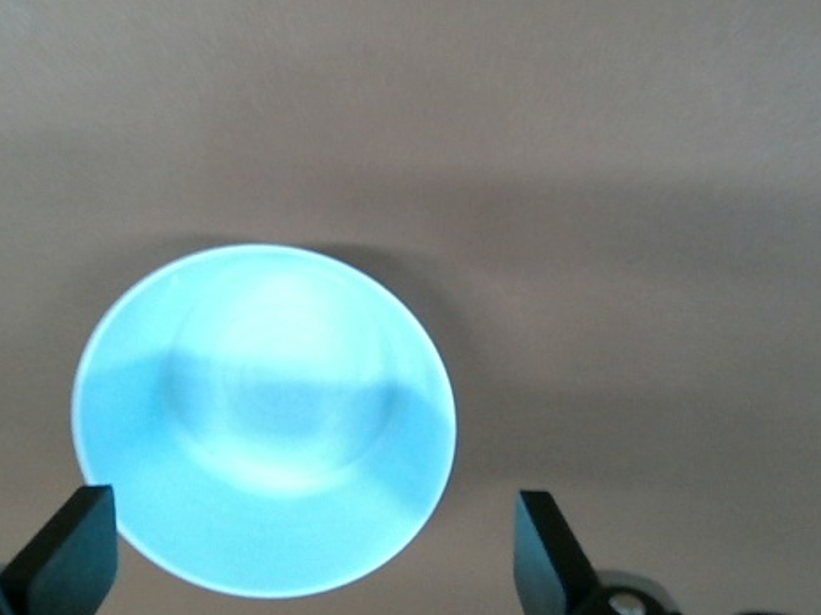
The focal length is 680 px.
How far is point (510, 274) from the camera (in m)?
0.244
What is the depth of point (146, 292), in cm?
20.8
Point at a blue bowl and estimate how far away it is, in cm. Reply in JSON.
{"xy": [266, 413], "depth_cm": 25.6}
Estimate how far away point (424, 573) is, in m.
0.270
